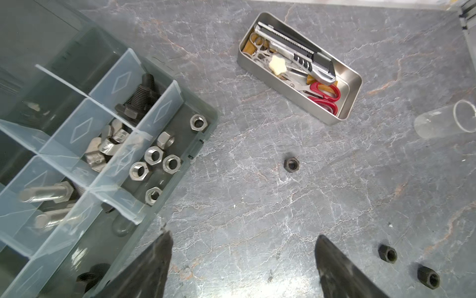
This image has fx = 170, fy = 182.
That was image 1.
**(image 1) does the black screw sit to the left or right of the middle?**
left

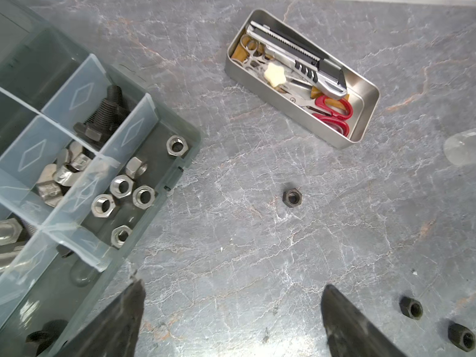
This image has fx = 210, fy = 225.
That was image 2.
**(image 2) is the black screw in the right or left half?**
left

